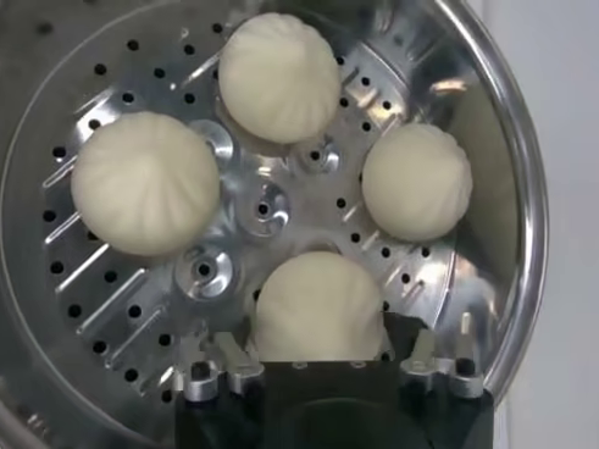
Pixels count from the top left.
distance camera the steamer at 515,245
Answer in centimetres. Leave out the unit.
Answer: 22.7
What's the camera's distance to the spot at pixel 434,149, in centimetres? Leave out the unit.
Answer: 24.0
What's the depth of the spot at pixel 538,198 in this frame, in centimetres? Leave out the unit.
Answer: 22.5
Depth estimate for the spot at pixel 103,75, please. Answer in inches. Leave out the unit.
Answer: 9.3
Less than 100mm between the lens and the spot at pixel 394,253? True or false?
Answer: false
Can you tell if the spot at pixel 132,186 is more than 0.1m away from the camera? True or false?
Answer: true
